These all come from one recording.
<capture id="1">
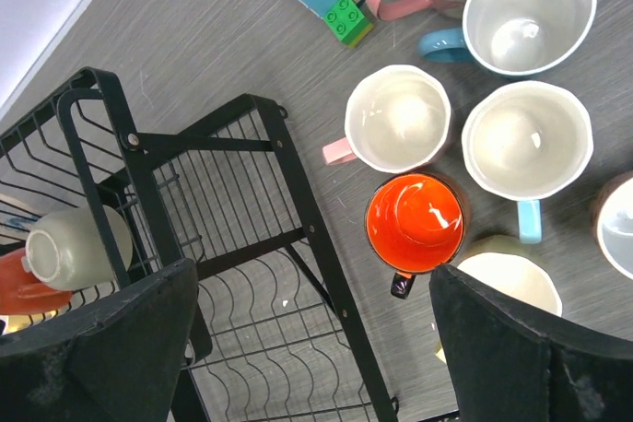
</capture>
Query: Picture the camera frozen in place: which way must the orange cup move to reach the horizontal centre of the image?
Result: left
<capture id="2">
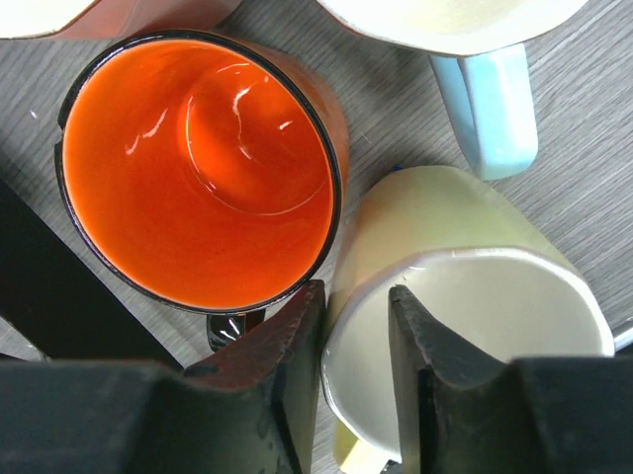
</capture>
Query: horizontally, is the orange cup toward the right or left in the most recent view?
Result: left
